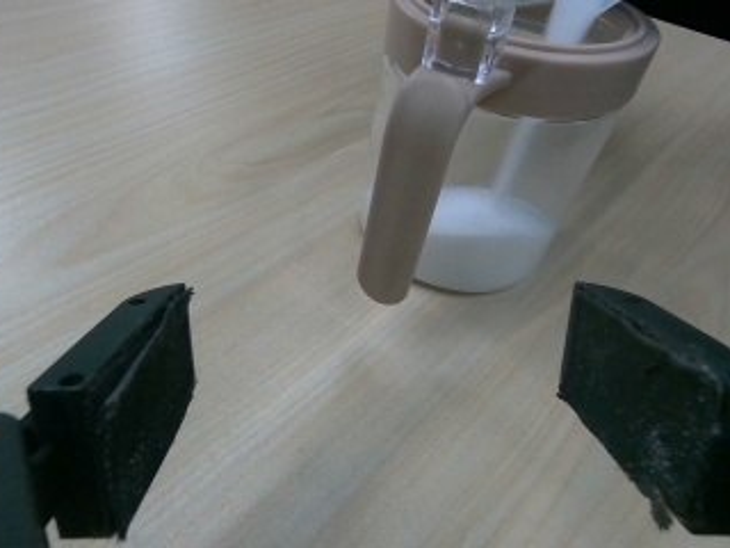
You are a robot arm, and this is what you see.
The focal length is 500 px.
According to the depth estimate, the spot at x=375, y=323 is 18.1 cm from the camera.
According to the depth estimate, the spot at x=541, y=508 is 14.2 cm from the camera.
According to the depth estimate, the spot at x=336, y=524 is 13.2 cm from the camera.
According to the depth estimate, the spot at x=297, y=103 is 28.5 cm from the camera.
